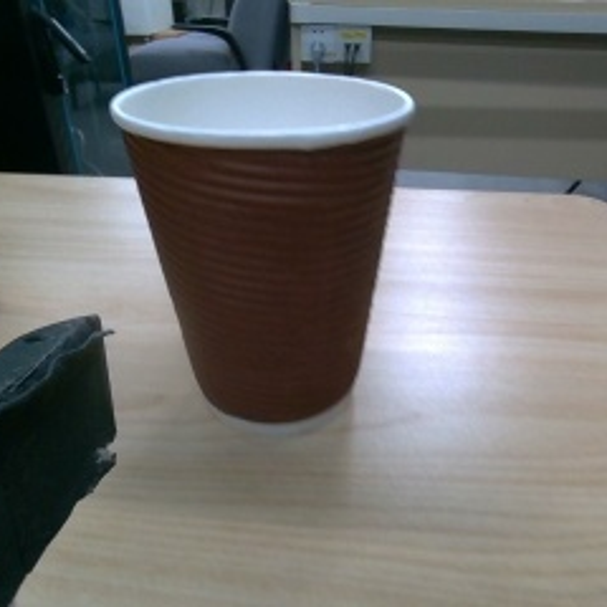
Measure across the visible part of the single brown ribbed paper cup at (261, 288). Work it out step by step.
Physical size ≈ 12.3 cm
Endpoints: (261, 72), (261, 421)
Apparent size = 421 - 72 = 349 px
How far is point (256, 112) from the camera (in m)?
0.20
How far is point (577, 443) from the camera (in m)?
0.20
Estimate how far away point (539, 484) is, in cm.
18.0
